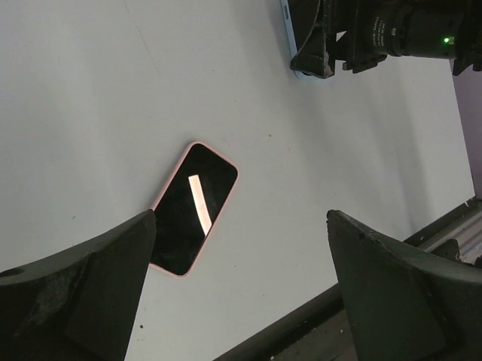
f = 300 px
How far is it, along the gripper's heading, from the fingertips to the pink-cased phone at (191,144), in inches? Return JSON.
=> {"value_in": 7.1}
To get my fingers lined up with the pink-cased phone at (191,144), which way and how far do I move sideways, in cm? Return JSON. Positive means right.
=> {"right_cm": -6.0}
